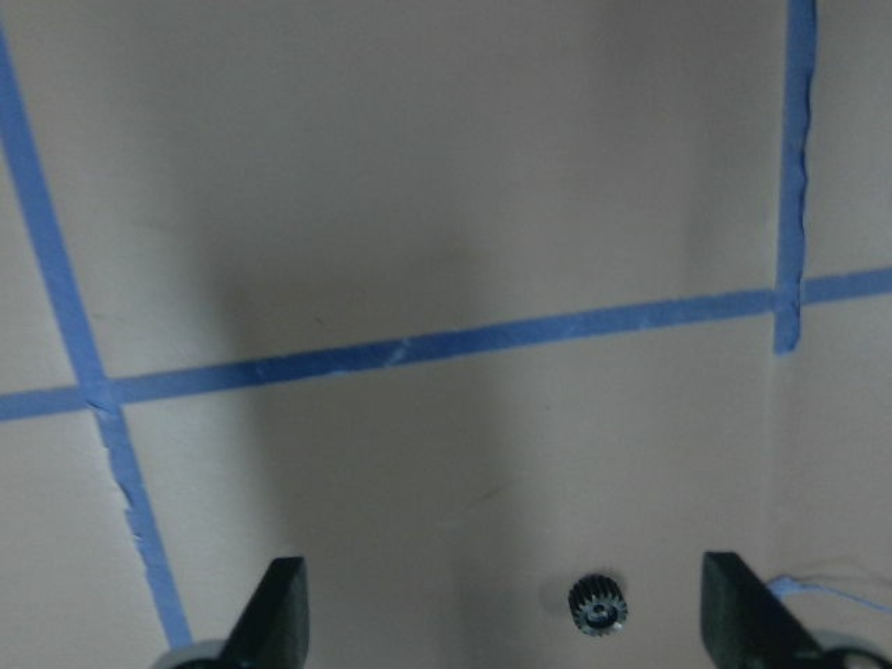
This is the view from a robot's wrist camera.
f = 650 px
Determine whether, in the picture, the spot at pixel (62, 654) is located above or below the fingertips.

below

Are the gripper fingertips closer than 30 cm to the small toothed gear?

yes

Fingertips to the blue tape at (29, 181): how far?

18.4 cm

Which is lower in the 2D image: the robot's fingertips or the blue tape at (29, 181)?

the robot's fingertips

